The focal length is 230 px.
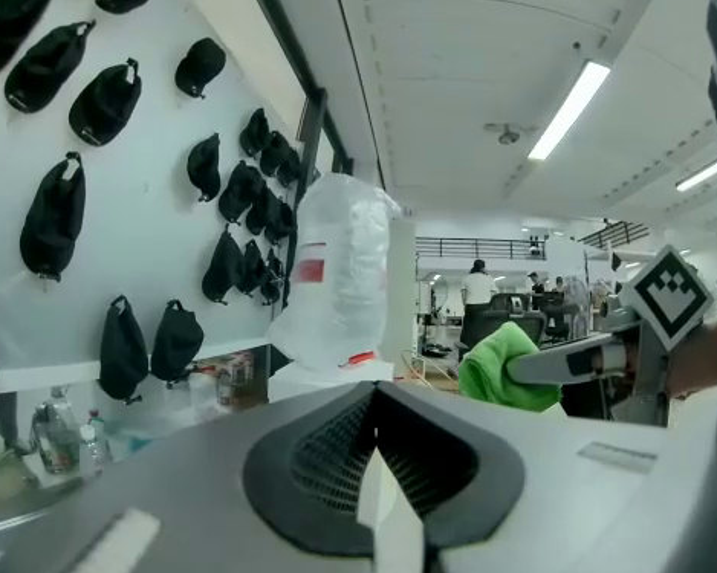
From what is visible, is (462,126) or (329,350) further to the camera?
(462,126)

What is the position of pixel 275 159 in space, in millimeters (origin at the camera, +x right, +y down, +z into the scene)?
(-423, -631, 1029)

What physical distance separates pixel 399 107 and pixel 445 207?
86.88 inches

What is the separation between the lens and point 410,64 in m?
1.326

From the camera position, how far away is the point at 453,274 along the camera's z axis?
4.283 m

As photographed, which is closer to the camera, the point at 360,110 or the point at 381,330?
the point at 381,330

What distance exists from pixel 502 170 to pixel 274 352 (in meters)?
3.325

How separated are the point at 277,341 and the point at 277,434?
50.5cm

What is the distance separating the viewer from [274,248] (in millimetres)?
1180

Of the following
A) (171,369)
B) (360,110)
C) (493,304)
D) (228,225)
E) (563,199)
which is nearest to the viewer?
(171,369)

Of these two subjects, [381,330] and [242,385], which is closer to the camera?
[381,330]

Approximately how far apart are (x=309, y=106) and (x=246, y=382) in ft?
6.158

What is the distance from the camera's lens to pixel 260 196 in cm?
96.4

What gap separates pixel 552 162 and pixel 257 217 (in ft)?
10.710

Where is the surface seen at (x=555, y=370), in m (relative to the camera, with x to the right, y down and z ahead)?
(0.166, 0.075, 0.153)

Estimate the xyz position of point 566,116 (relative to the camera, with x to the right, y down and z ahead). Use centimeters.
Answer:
(164.9, -133.2, 113.4)

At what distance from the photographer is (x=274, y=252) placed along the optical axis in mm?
1179

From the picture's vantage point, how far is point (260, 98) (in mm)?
882

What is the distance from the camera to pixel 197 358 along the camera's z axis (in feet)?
2.432

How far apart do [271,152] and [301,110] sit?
2.366 ft

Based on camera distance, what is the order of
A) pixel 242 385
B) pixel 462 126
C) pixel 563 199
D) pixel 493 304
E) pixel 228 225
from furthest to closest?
pixel 563 199
pixel 462 126
pixel 493 304
pixel 242 385
pixel 228 225

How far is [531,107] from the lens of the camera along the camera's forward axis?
143.6cm

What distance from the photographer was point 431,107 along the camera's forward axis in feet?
5.747
